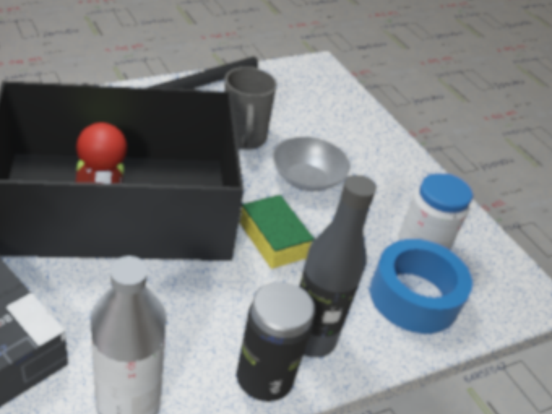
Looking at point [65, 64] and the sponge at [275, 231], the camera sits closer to the sponge at [275, 231].
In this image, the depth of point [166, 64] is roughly 236 cm.
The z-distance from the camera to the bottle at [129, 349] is 56 cm.
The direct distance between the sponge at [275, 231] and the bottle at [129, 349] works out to 32 cm.
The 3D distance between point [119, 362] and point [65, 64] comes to 190 cm.
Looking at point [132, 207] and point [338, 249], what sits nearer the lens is point [338, 249].
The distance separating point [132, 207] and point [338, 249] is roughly 25 cm.
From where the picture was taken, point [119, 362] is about 57 cm away.
